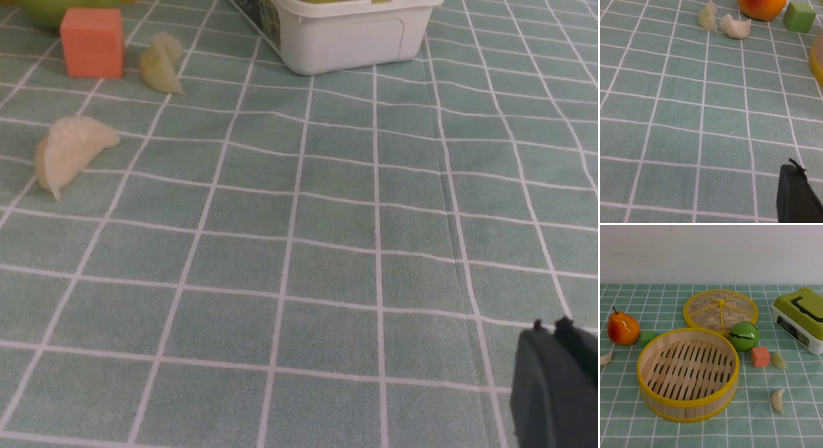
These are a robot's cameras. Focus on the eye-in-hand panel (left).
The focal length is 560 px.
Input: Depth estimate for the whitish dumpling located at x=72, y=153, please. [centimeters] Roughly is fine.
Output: 31 centimeters.
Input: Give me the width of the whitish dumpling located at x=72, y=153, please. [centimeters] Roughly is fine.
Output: 3 centimeters.
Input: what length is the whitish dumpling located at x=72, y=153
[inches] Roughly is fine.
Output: 2 inches.
